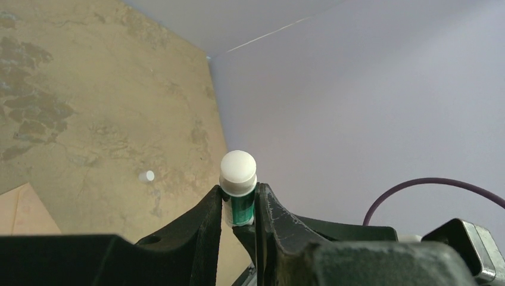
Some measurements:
camera to the glue stick at pixel 237,178 distance pls
[A] 222 millimetres
[B] 118 millimetres
Answer: [B] 118 millimetres
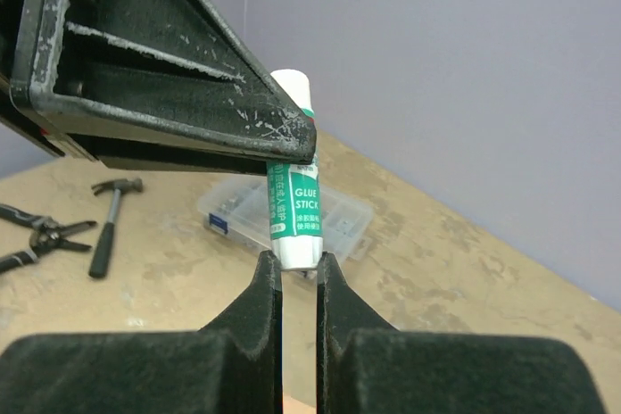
camera to the small dark-handled hammer at pixel 123,185 distance pls
[A] 547 millimetres
[B] 1269 millimetres
[C] 833 millimetres
[D] 1933 millimetres
Answer: [A] 547 millimetres
